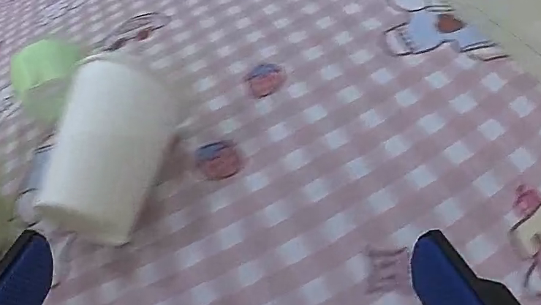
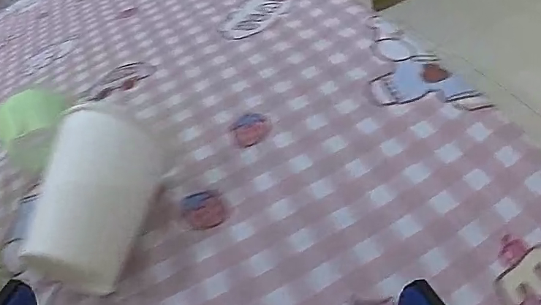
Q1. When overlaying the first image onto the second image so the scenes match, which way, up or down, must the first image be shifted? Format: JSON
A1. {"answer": "down"}

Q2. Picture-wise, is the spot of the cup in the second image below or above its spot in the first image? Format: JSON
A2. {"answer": "below"}

